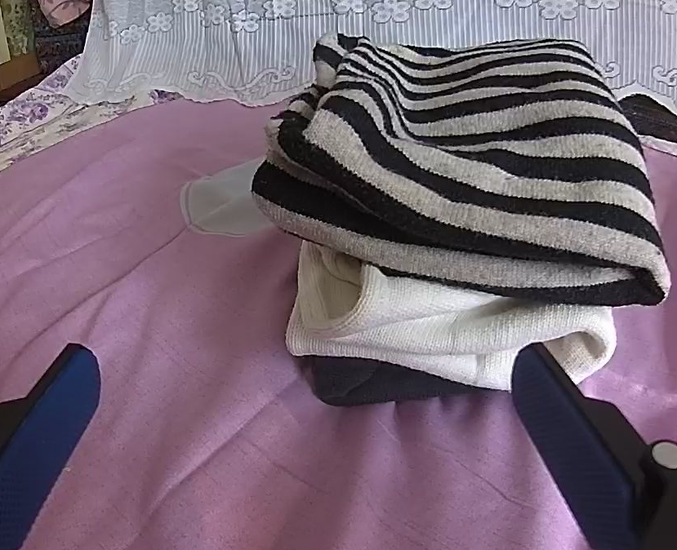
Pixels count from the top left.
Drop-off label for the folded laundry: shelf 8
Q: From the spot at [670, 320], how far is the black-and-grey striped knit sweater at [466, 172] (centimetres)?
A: 23.9
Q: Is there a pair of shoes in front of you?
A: No, there isn't.
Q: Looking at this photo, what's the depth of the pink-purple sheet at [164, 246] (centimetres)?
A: 40.9
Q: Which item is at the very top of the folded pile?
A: The striped knit item.
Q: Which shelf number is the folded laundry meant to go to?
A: The folded laundry is meant to go to shelf 8.
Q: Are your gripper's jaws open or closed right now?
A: They are open.
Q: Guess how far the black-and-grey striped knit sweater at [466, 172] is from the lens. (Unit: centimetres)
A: 22.3
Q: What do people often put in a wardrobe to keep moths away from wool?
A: Cedar or lavender.
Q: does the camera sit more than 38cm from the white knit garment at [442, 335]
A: no
